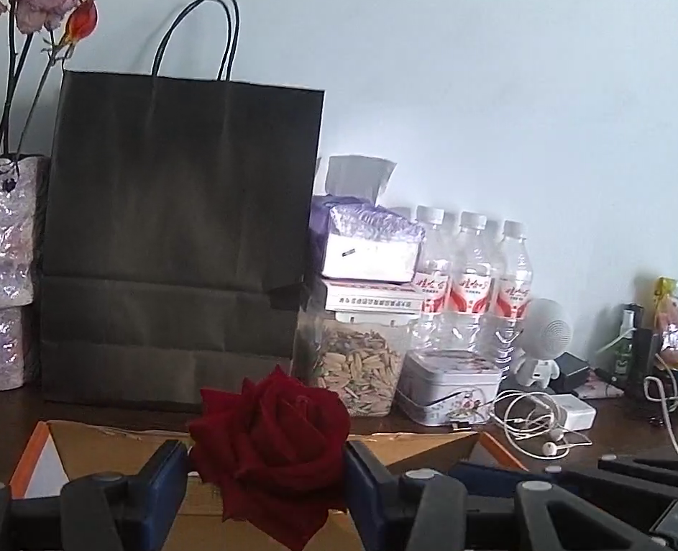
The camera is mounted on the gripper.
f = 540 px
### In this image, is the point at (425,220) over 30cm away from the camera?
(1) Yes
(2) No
1

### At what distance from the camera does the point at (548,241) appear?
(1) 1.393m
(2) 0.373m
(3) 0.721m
3

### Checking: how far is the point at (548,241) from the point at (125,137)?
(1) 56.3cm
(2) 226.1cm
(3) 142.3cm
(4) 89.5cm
1

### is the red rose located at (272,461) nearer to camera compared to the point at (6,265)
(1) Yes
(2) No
1

